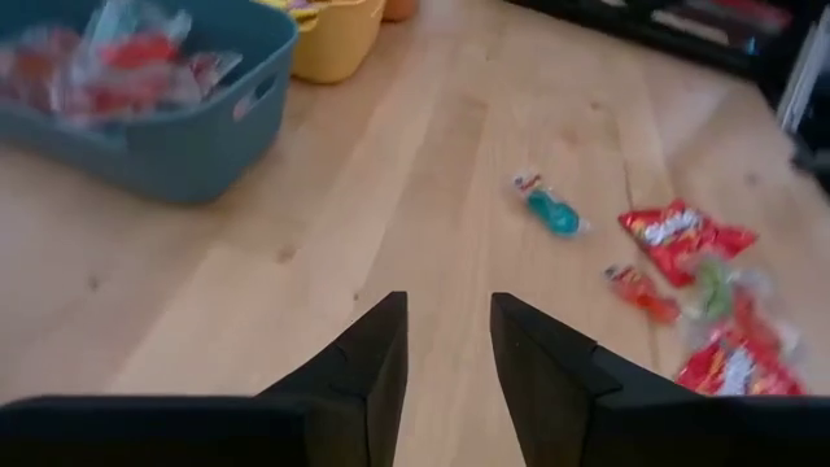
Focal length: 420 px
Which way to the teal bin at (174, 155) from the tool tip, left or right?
left
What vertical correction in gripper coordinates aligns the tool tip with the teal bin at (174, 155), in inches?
0.8 inches up
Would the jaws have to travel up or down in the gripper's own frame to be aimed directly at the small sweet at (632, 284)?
down
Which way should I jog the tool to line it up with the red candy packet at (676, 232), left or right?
right
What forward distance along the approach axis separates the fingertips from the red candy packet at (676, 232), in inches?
approximately 8.5 inches
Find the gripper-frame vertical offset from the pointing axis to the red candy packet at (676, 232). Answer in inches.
2.1 inches down
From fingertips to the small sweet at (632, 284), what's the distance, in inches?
approximately 9.4 inches
